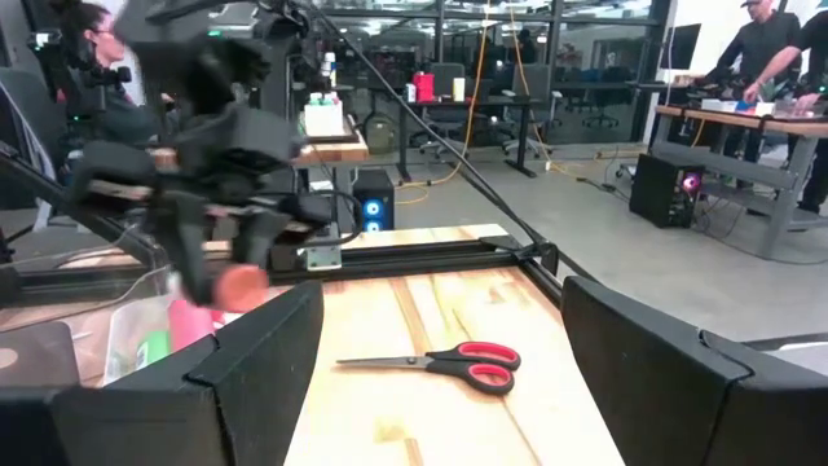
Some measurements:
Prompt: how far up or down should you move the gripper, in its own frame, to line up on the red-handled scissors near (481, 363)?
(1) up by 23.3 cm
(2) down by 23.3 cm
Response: 2

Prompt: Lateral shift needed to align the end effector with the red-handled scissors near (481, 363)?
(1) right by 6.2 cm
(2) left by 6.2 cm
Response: 1

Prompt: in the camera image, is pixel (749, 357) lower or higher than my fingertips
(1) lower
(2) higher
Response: 1

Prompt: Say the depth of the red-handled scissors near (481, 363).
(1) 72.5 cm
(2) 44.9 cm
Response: 2

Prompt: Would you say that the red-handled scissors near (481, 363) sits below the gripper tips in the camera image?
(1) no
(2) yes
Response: 2

